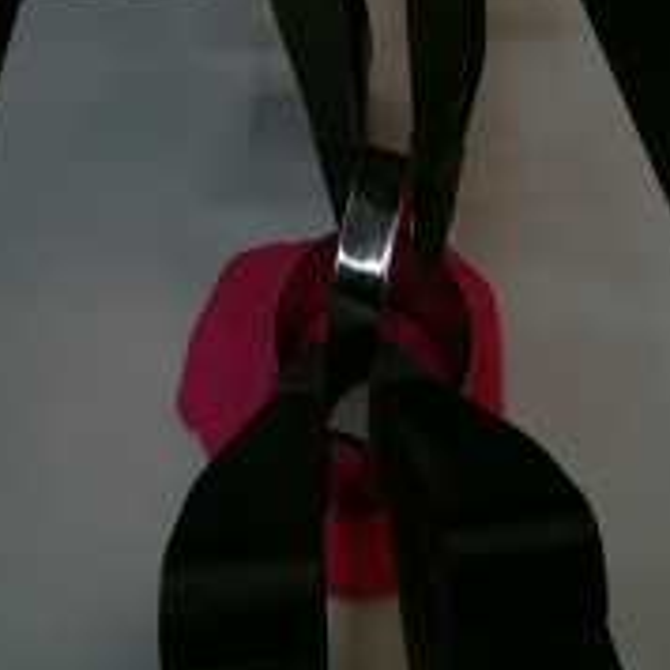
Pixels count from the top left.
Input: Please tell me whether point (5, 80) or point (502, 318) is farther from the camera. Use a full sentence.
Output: Of point (5, 80) and point (502, 318), the more distant from the viewpoint is point (5, 80).
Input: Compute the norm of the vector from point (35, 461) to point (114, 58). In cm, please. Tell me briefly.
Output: Point (35, 461) and point (114, 58) are 13.3 cm apart.
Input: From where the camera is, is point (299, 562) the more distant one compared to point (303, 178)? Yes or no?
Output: no
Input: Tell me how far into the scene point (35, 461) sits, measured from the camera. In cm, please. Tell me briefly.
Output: The range from the camera to point (35, 461) is 17.4 cm.
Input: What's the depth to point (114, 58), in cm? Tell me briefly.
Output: Point (114, 58) appears at a camera distance of 24.1 cm.
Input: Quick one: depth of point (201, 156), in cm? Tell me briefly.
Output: The image puts point (201, 156) at a depth of 22.1 cm.
